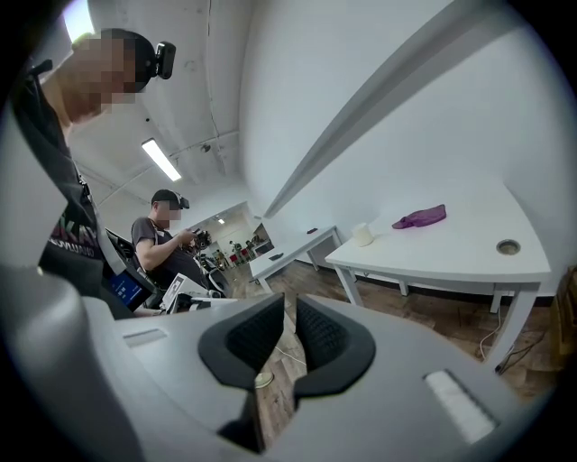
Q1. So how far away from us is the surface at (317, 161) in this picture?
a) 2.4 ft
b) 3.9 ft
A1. b) 3.9 ft

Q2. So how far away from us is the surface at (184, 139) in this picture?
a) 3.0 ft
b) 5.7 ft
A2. b) 5.7 ft

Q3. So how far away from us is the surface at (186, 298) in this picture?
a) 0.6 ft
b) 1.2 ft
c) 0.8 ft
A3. a) 0.6 ft

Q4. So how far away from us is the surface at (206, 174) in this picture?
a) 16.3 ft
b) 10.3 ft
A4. b) 10.3 ft

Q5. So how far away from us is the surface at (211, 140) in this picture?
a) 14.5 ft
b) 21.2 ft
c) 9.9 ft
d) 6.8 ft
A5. d) 6.8 ft

